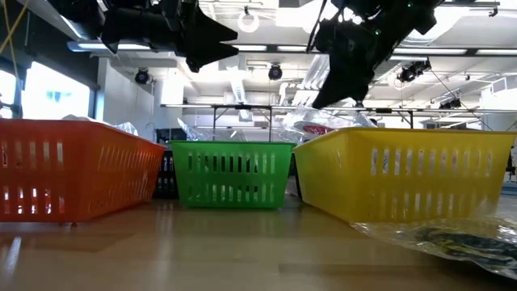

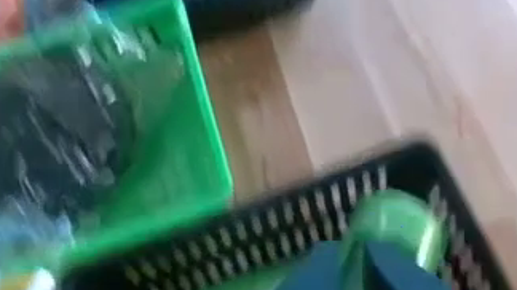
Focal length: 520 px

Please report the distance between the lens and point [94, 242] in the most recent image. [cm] 20
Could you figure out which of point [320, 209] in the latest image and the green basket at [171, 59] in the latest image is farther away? green basket at [171, 59] in the latest image
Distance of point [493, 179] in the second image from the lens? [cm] 24
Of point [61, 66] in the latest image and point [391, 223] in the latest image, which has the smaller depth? point [391, 223] in the latest image
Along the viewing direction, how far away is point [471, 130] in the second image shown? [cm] 25
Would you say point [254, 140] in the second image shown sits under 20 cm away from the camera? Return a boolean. False
